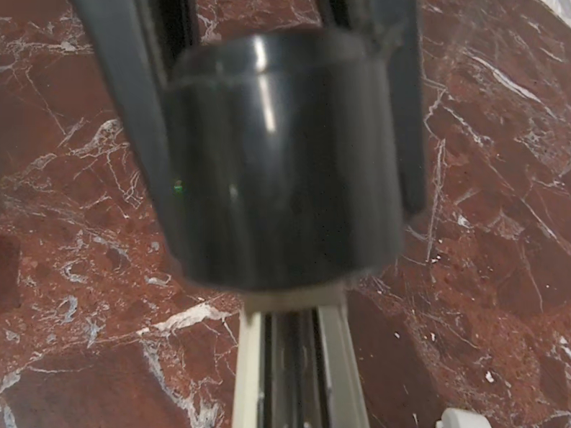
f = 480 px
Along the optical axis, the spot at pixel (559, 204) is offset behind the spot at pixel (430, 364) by one hundred nineteen millimetres.
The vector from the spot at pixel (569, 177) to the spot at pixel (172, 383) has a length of four hundred one millimetres.
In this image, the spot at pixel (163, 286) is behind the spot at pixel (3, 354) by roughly forty-two millimetres.
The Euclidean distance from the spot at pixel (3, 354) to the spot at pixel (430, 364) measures two hundred fifty-two millimetres.
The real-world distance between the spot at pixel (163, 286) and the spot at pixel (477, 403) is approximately two hundred ten millimetres.
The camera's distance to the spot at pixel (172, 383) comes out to two hundred seventy-four millimetres.
